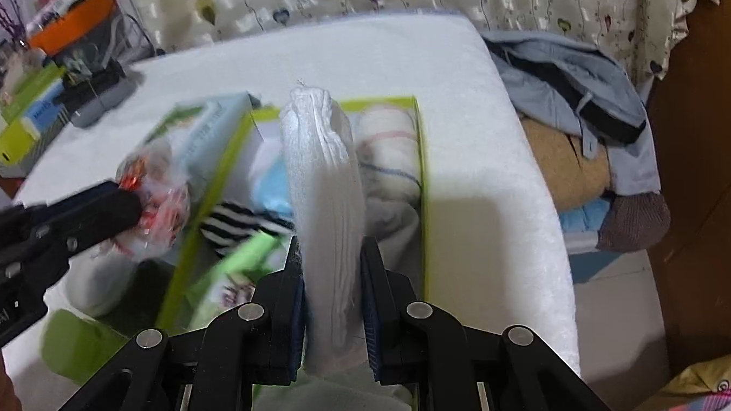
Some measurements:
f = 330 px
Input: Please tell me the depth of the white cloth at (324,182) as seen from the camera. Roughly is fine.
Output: 0.11m
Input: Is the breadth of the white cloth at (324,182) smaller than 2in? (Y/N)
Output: Y
